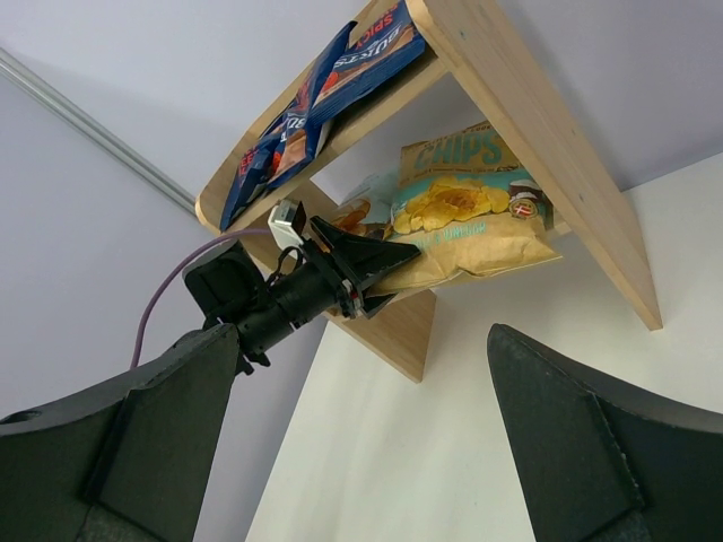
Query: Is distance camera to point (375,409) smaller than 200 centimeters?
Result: Yes
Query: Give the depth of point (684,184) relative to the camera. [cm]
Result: 63.7 centimeters
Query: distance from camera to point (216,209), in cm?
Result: 60.7 centimeters
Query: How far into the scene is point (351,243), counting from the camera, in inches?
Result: 18.6 inches
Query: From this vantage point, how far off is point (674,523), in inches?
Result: 2.5 inches
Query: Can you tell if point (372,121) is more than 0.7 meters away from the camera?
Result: No
